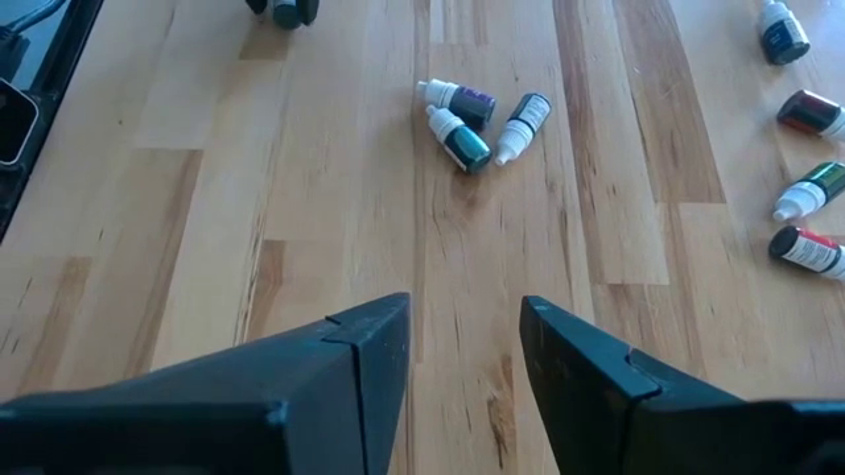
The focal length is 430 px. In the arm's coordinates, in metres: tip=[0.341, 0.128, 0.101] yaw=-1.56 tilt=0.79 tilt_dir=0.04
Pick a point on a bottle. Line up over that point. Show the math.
Bottle: at (532, 111)
Going straight down, the gripper lands at: (459, 369)
Gap right in the picture ≈ 0.045 m
Gap up in the picture ≈ 0.143 m
Picture right, in the arm's axes = (cos(yaw), sin(yaw)) = (cos(-1.56), sin(-1.56)) = (0.011, -1.000)
Picture up, in the arm's axes = (-sin(yaw), cos(yaw)) = (1.000, 0.011)
Move = gap right × picture right + gap up × picture up = 0.045 × (0.011, -1.000) + 0.143 × (1.000, 0.011) = (0.143, -0.043) m
Goal = tip + move = (0.341, 0.128) + (0.143, -0.043) = (0.484, 0.085) m
Distance to move = √(0.143² + (-0.043)²) = 0.149 m
Already lined up (within 0.02 m)? 0.149 ≥ 0.02, so no
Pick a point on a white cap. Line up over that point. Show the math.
White cap: at (802, 199)
Going straight down, the gripper lands at: (459, 369)
Gap right in the picture ≈ 0.190 m
Gap up in the picture ≈ 0.089 m
Picture right, in the arm's axes = (cos(yaw), sin(yaw)) = (cos(-1.56), sin(-1.56)) = (0.011, -1.000)
Picture up, in the arm's axes = (-sin(yaw), cos(yaw)) = (1.000, 0.011)
Move = gap right × picture right + gap up × picture up = 0.190 × (0.011, -1.000) + 0.089 × (1.000, 0.011) = (0.091, -0.189) m
Goal = tip + move = (0.341, 0.128) + (0.091, -0.189) = (0.432, -0.061) m
Distance to move = √(0.091² + (-0.189)²) = 0.210 m
Already lined up (within 0.02 m)? 0.210 ≥ 0.02, so no
